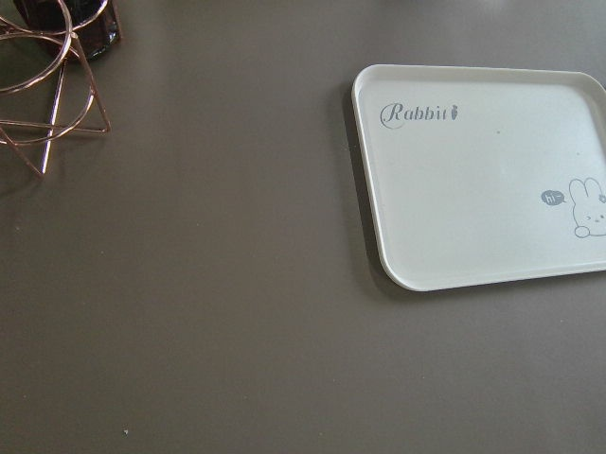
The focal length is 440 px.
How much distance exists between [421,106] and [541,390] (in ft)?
0.94

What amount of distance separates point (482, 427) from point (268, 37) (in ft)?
1.30

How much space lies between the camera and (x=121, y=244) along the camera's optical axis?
0.34 meters

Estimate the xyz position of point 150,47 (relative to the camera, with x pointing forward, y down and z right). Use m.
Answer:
(0.389, -0.161, -0.136)

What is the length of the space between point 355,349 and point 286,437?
0.09 m

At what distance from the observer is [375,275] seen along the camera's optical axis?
0.38 m

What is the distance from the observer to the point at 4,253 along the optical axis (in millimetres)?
319

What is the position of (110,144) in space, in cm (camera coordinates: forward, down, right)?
(35.8, -7.0, -15.7)

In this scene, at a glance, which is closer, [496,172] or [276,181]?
[276,181]

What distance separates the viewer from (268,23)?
1.394ft

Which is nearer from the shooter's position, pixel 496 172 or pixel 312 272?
pixel 312 272

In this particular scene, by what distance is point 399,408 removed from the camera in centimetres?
35.4

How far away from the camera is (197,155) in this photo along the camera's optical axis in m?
0.37

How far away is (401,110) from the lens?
17.02 inches

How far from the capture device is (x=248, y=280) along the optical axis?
354 millimetres

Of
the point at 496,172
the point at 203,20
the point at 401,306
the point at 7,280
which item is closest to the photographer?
the point at 7,280

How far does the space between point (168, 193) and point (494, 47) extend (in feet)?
1.26

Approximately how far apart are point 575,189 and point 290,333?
335 millimetres

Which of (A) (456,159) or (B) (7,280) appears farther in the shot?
(A) (456,159)

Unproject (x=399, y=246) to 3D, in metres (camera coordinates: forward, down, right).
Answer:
(0.392, 0.015, 0.085)

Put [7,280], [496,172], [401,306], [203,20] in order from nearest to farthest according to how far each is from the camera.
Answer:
[7,280]
[401,306]
[203,20]
[496,172]

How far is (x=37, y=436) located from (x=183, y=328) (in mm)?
115

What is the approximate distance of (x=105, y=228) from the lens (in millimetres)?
340
